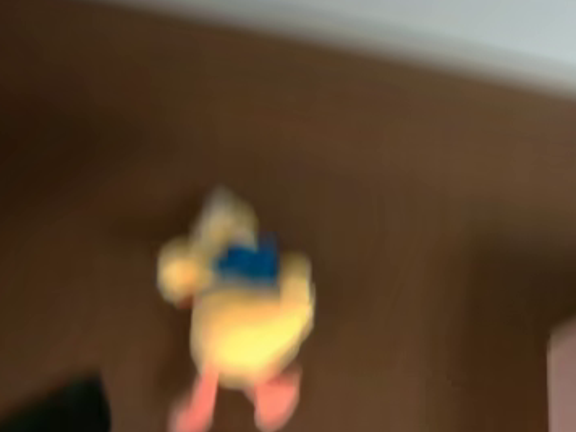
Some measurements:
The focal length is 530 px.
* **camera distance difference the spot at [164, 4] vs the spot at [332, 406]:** 17.8 centimeters
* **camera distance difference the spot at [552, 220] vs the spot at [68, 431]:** 32.4 centimeters
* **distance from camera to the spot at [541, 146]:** 44.7 centimeters
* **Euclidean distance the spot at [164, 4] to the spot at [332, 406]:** 40.7 centimeters
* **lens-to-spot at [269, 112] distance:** 46.6 centimeters
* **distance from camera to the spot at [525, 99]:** 47.2 centimeters
